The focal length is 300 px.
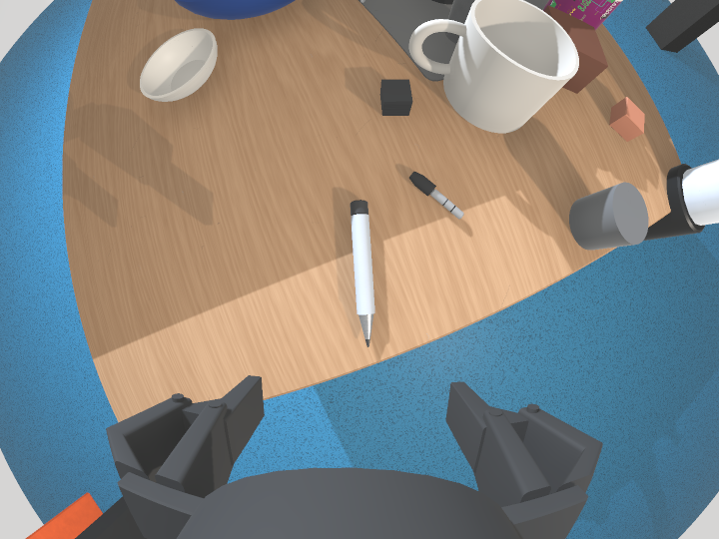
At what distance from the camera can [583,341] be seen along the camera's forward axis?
100.7 cm

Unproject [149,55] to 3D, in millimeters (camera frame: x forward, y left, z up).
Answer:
(233, 254, 258)

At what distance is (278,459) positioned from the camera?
101.5 centimetres

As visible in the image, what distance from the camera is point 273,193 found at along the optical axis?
0.226 m

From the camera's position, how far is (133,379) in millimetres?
224

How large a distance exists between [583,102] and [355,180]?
26.9cm

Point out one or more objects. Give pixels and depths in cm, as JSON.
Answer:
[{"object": "mug", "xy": [492, 75], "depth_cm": 15.8}, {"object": "plug", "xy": [433, 193], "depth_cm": 21.6}, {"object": "cube", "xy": [627, 119], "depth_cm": 19.6}, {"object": "bowl", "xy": [180, 66], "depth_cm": 22.6}, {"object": "block", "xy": [395, 97], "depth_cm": 20.4}, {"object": "marker", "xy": [362, 266], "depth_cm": 21.0}]

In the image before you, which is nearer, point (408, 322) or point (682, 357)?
point (408, 322)

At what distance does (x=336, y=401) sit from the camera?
1018 millimetres

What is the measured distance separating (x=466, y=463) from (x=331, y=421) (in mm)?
594

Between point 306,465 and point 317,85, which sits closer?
point 317,85

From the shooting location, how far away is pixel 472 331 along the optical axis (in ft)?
3.336

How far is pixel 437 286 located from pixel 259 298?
0.138 metres

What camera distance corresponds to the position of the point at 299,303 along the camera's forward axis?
0.734ft

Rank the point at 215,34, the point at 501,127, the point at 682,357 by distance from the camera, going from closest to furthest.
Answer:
1. the point at 501,127
2. the point at 215,34
3. the point at 682,357

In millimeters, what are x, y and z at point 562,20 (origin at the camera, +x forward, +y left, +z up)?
(166, -191, 234)

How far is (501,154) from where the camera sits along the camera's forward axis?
224 millimetres

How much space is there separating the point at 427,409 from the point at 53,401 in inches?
86.05
